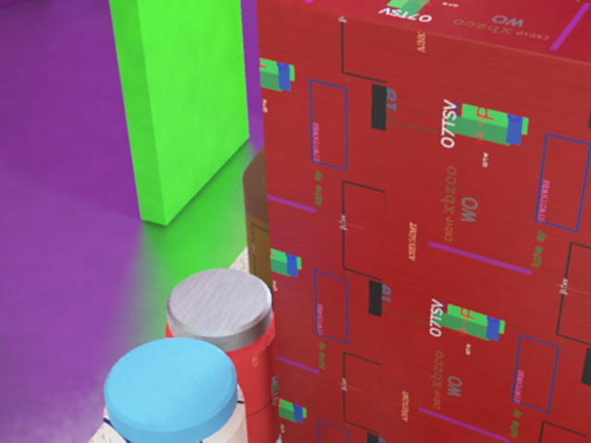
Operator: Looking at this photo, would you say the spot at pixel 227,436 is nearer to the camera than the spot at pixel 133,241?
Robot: yes
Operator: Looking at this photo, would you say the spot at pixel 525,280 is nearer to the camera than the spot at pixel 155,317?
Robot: yes
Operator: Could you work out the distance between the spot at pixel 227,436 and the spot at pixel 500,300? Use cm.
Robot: 14.2
